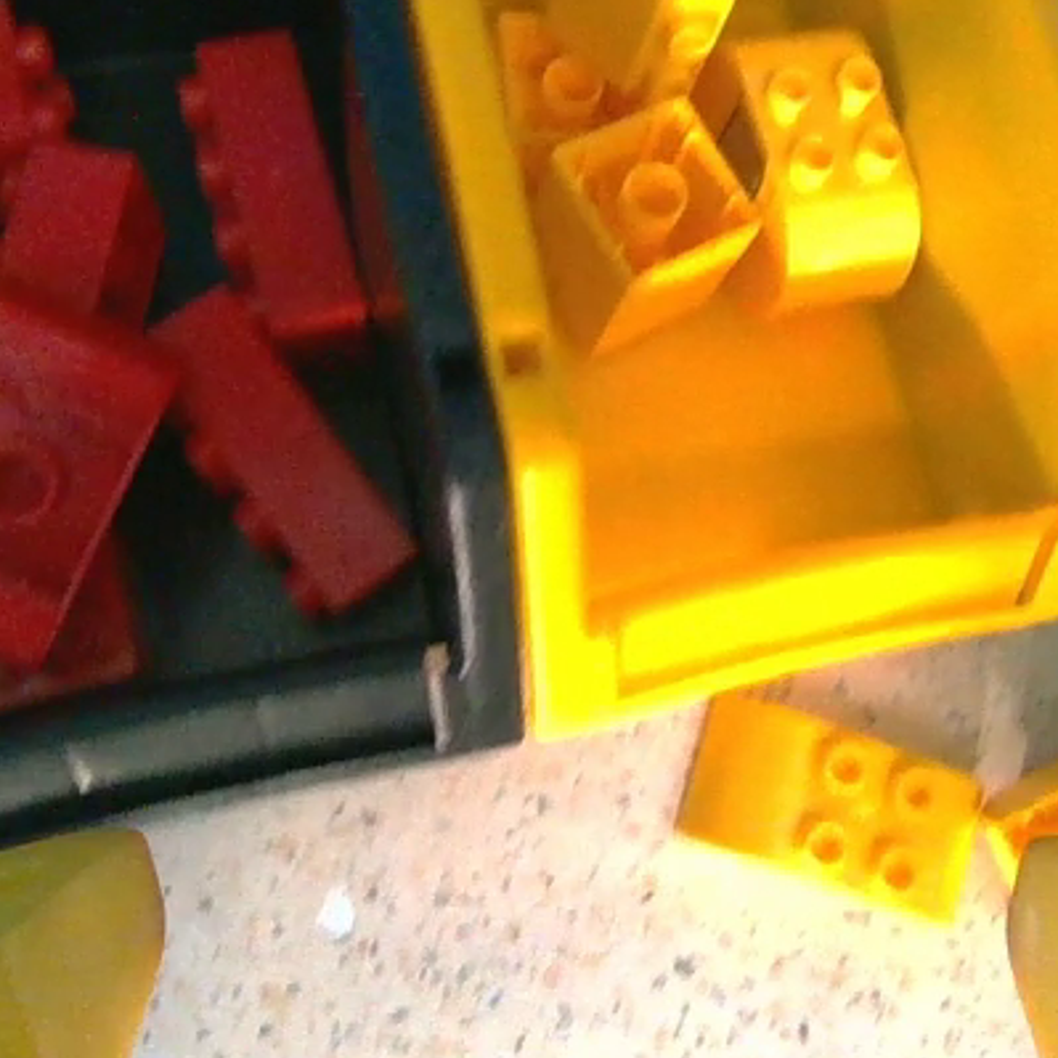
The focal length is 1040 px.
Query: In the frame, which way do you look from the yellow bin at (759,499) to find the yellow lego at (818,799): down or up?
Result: Down.
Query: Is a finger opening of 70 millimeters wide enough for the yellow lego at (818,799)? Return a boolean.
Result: True
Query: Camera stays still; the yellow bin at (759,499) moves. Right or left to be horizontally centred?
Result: Left.
